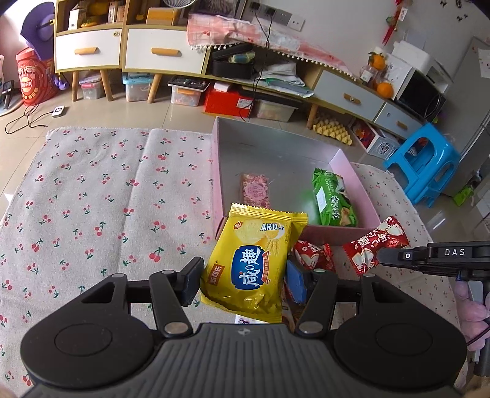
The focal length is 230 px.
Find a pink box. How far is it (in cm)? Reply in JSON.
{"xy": [349, 167], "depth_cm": 38.4}
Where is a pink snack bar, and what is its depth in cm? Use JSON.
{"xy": [255, 189], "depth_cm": 27.9}
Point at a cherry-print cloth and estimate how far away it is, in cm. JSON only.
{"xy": [107, 189], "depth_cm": 25.3}
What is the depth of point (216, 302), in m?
0.118
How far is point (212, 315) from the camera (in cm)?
20.2
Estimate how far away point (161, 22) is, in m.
0.658
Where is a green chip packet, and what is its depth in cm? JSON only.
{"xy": [332, 199], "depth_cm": 30.1}
